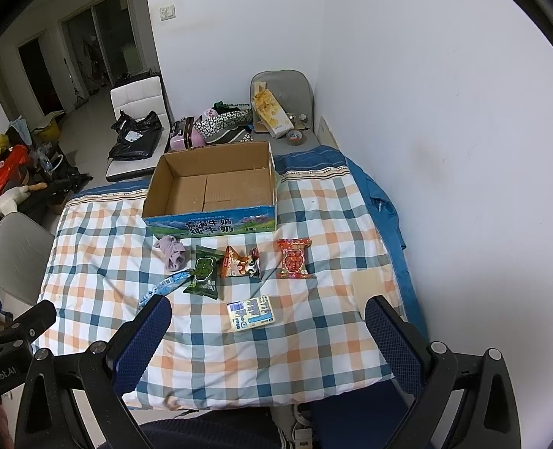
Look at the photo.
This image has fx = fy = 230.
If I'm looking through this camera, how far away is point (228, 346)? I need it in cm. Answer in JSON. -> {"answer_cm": 49.8}
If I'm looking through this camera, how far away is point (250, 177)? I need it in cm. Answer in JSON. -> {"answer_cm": 77.1}
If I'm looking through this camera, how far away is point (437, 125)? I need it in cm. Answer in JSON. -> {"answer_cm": 44.1}
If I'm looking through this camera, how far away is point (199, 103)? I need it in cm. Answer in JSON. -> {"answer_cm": 139.7}
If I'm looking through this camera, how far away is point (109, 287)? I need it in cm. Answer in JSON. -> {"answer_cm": 51.9}
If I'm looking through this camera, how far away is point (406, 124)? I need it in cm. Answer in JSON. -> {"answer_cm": 56.8}
